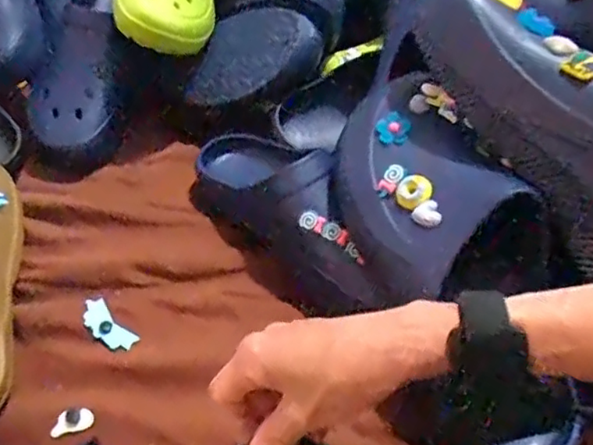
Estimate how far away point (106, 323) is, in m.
0.523
